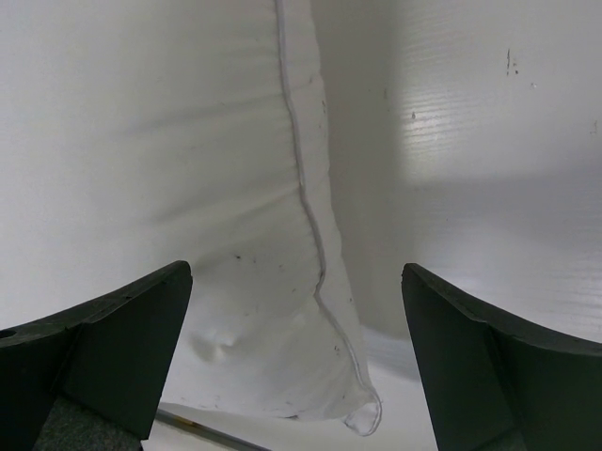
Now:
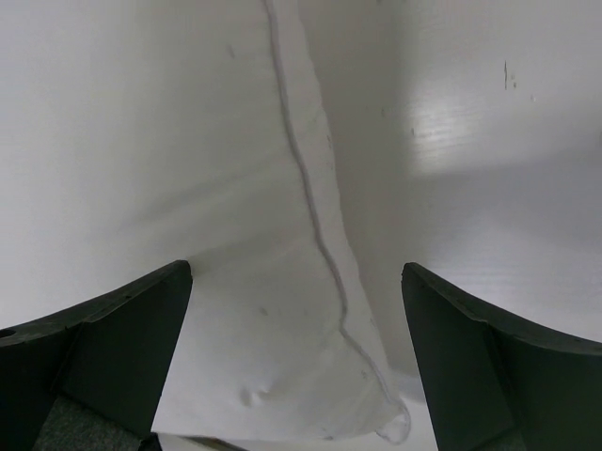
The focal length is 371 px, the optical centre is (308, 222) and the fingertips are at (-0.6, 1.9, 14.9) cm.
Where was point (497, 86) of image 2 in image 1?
[498, 72]
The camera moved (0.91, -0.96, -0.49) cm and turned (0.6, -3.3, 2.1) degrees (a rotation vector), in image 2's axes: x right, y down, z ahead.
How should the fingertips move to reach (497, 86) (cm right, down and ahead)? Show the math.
Match in image 1: (498, 72)
Lens distortion: small
With the camera's turn undone = (498, 72) rotated by (-0.6, 3.3, -2.1) degrees = (519, 64)
Disparity in x = 519 - 497 = 22 px
Pixels from centre = 519 - 308 = 211 px
Depth = (focal length · move right - pixels from centre · move ahead) / disparity = (371 · 0.91 - 211 · (-0.49)) / 22 = (337.61 - (-103.39)) / 22 = 441 / 22 = 20.0 cm
Right of the camera = (x - centre x) · depth / focal length = (497 - 308) · 20.0 / 371 = 10.2 cm
Down from the camera = (y - centre y) · depth / focal length = (86 - 222) · 20.0 / 371 = -7.3 cm
Offset = (right, down, depth) - fingertips = (10.2, -7.3, 20.0) - (-0.6, 1.9, 14.9) = (10.8, -9.2, 5.1) cm
If I closed now, would that point be between the fingertips? no
